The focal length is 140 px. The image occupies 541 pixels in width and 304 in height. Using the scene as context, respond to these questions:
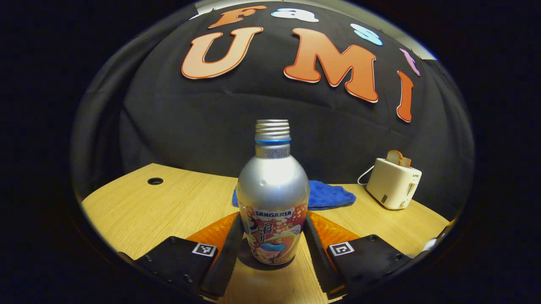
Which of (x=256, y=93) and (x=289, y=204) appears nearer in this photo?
(x=289, y=204)

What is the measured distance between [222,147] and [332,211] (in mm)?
376

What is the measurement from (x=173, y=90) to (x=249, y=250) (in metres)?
0.550

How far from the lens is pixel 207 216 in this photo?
23.0cm

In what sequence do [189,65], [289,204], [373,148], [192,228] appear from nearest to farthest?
1. [289,204]
2. [192,228]
3. [189,65]
4. [373,148]

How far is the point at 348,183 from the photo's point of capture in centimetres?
50.6

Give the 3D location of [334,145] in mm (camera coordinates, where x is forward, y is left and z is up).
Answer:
(419, -219, 31)

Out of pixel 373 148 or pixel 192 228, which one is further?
pixel 373 148

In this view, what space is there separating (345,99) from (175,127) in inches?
22.76

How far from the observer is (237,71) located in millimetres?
329

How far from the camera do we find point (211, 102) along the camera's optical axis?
354 millimetres

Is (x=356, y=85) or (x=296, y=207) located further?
(x=356, y=85)

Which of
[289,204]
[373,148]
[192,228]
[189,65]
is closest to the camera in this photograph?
[289,204]

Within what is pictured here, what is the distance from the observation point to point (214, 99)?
1.154 ft

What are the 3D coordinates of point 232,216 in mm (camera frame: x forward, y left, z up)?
(124, 39, -75)

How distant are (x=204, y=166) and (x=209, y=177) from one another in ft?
0.155

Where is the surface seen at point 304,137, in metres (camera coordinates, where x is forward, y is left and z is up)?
(0.398, -0.103, 0.055)

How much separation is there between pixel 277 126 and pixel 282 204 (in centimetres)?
6.2

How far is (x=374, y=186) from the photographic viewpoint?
1.294 feet

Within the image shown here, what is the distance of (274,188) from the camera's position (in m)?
0.088

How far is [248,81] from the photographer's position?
339 millimetres

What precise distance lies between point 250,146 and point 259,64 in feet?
0.955

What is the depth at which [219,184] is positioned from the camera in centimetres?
38.4
